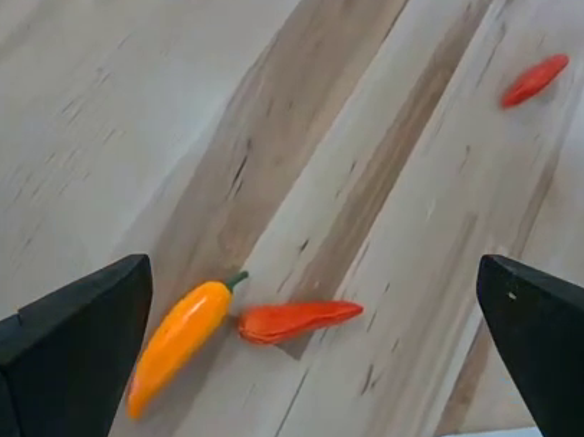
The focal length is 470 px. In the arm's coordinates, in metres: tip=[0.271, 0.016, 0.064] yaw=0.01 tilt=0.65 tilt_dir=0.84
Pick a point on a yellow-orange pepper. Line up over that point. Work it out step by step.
Yellow-orange pepper: at (186, 328)
Where the gripper would land: (212, 269)
Error right in the picture ≈ -0.013 m
Error up in the picture ≈ -0.020 m
Picture right, in the arm's axes = (cos(yaw), sin(yaw)) = (cos(0.01), sin(0.01)) = (1.000, 0.010)
Picture up, in the arm's axes = (-sin(yaw), cos(yaw)) = (-0.010, 1.000)
Move = error right · picture right + error up · picture up = -0.013 · (1.000, 0.010) + (-0.020) · (-0.010, 1.000) = (-0.013, -0.020) m
Target = tip + move = (0.271, 0.016) + (-0.013, -0.020) = (0.258, -0.004) m
Length of the move = √((-0.013)² + (-0.020)²) = 0.024 m
Lined up before the move (within 0.02 m)? 0.024 ≥ 0.02, so no
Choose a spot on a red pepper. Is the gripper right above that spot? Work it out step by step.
Red pepper: at (535, 79)
Where the gripper would land: (212, 269)
Error right in the picture ≈ 0.189 m
Error up in the picture ≈ 0.104 m
Picture right, in the arm's axes = (cos(yaw), sin(yaw)) = (cos(0.01), sin(0.01)) = (1.000, 0.010)
Picture up, in the arm's axes = (-sin(yaw), cos(yaw)) = (-0.010, 1.000)
Move = error right · picture right + error up · picture up = 0.189 · (1.000, 0.010) + 0.104 · (-0.010, 1.000) = (0.188, 0.106) m
Target = tip + move = (0.271, 0.016) + (0.188, 0.106) = (0.459, 0.122) m
Length of the move = √(0.188² + 0.106²) = 0.216 m
Lined up (within 0.02 m)? 0.216 ≥ 0.02, so no
